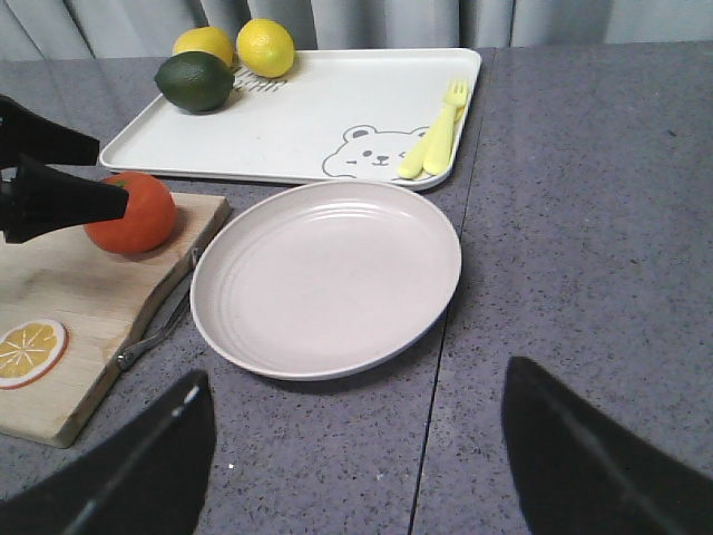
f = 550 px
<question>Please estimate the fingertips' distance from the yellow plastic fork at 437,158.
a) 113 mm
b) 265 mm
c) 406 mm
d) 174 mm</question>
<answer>c</answer>
